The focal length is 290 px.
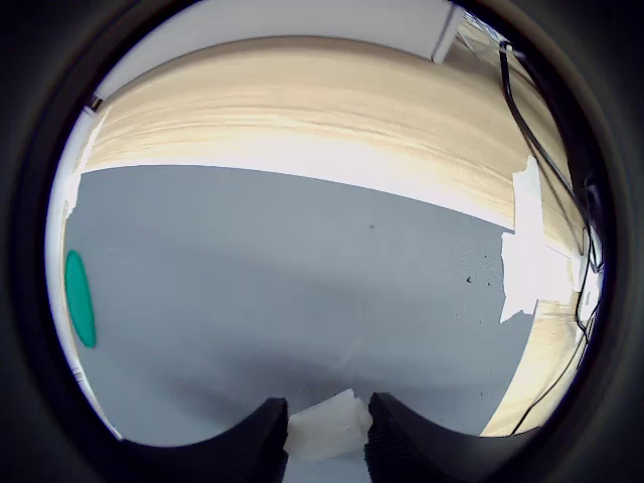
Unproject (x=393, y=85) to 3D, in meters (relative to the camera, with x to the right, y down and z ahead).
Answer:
(0.034, -0.082, 0.113)

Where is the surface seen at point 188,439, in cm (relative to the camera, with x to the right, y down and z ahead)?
(-8.9, 12.4, 10.8)

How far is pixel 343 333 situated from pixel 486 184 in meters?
0.09

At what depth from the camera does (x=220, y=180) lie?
0.11 m

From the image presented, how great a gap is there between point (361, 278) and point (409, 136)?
6.5 cm

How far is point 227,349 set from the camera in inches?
4.34

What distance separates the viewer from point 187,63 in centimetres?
12.1

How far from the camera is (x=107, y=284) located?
0.12 meters

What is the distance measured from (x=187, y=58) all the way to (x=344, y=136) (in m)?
0.15

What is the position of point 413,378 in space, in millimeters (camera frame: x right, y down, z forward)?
(38, 57, 106)

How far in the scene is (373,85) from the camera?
11.3cm

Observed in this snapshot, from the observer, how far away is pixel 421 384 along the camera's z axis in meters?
0.11

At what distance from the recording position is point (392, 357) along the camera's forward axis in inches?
4.22

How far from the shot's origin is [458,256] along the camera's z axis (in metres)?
0.11

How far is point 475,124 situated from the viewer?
110 mm

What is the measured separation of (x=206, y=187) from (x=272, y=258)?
4.4 cm

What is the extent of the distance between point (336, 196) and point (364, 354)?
6.4 cm

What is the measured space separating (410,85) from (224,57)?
0.11m
